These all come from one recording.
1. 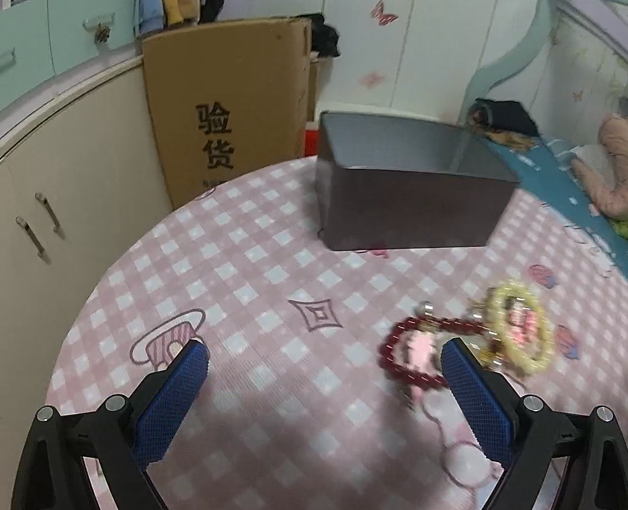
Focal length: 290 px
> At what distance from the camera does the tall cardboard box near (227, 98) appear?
69.4 centimeters
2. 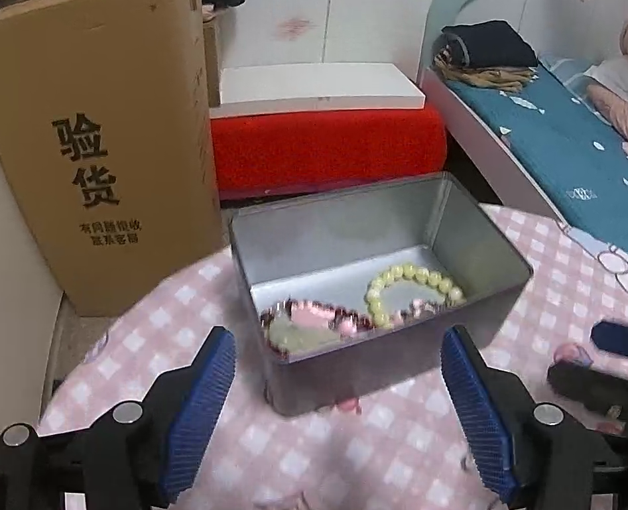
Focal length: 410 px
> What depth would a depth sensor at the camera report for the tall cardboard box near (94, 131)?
68.3 centimeters
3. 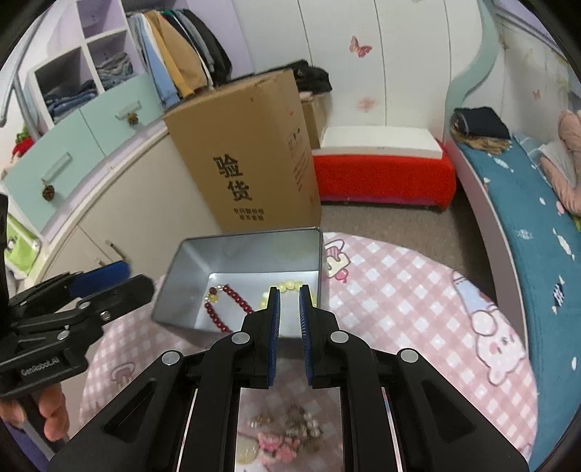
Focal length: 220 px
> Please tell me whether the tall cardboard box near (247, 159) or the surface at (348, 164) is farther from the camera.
The surface at (348, 164)
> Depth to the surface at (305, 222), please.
100.3 centimeters
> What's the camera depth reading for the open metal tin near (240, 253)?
22.6 centimeters
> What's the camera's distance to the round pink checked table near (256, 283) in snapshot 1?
18.7 centimeters
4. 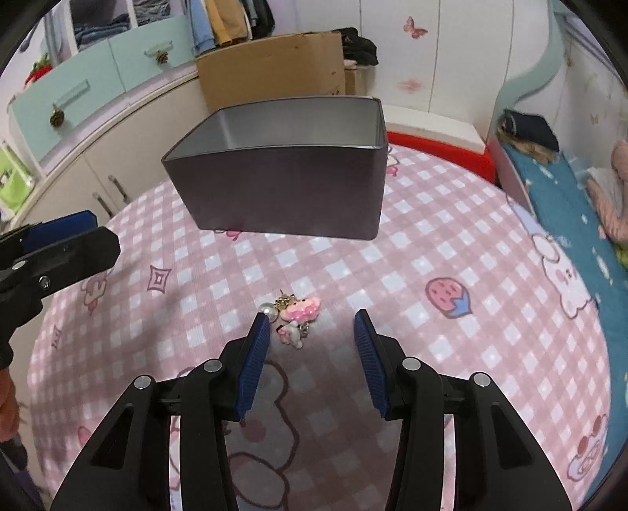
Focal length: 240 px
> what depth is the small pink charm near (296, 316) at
13.0 centimeters
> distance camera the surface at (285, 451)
9.1 centimeters
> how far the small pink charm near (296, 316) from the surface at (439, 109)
146.6 centimeters
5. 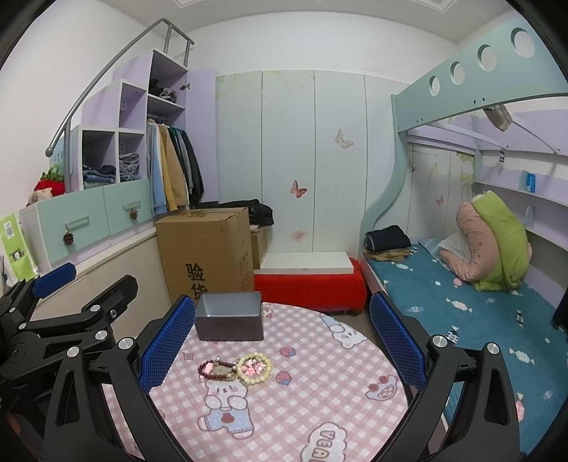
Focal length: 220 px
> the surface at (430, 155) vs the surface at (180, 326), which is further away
The surface at (430, 155)
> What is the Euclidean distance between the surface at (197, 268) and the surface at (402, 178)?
158.1 centimeters
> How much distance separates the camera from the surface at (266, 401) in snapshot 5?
28.0 centimeters
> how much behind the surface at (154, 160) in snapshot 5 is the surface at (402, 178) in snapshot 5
40.8 centimeters
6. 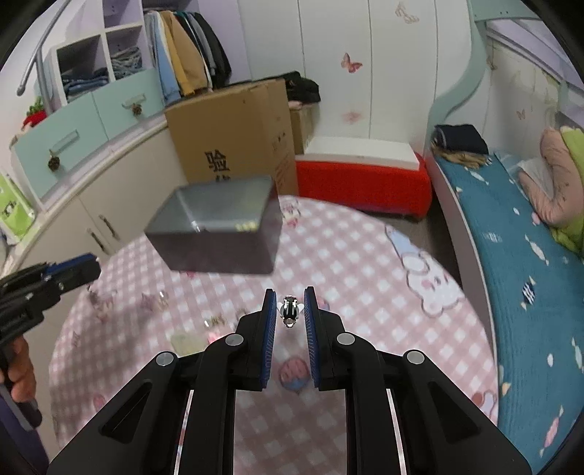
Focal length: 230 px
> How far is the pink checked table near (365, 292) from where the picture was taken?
21.6 centimeters
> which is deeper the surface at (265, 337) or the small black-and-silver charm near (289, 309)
The small black-and-silver charm near (289, 309)
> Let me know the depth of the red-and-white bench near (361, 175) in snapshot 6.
112.9 centimeters
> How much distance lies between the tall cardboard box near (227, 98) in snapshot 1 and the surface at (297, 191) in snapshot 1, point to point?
61.4 centimeters
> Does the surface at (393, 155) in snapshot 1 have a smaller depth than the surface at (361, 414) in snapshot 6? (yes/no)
No
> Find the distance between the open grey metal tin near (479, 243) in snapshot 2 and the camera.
23.8 centimeters
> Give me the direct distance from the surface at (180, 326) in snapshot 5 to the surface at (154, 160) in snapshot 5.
130.9 centimeters
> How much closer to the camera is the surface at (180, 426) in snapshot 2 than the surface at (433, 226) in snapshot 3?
98.8 centimeters
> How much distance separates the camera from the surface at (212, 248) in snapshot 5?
103.0 centimeters
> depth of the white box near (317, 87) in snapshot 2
122.8 centimeters
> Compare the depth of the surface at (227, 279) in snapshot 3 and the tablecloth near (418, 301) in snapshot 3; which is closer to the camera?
The tablecloth near (418, 301) in snapshot 3
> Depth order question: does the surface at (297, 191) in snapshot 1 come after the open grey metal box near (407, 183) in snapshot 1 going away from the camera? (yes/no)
Yes
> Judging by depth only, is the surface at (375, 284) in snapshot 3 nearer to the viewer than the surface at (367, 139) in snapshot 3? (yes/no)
Yes
